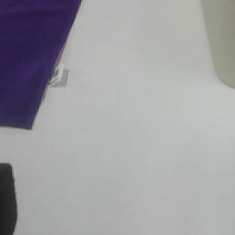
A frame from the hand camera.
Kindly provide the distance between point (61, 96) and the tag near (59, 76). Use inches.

1.0

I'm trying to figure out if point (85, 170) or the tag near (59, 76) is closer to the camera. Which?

point (85, 170)

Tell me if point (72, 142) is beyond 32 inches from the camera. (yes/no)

no

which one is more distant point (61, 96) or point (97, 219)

point (61, 96)

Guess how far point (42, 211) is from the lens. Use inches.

14.7

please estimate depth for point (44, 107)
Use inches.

16.9

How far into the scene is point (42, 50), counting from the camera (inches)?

18.4

